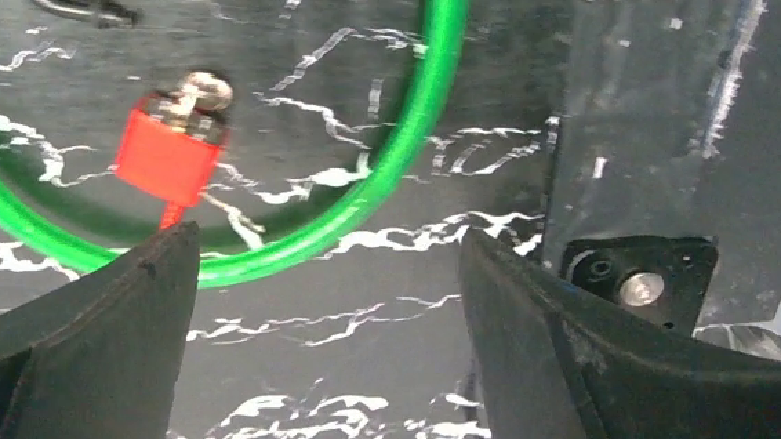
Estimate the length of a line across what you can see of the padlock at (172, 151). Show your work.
Physical span ≈ 3.4 cm
Endpoints: (124, 133), (214, 168)
Span in pixels = √((214 − 124)² + (168 − 133)²) = 97 px
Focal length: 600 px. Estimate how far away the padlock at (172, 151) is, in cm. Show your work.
Depth = focal length × physical span / span in pixels = 600 × 3.4 / 97 = 21.0 cm
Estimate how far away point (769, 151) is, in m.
0.25
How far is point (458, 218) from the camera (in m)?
0.26
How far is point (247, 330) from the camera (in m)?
0.28
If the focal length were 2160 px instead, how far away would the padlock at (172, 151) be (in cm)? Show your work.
Depth = focal length × physical span / span in pixels = 2160 × 3.4 / 97 = 75.7 cm
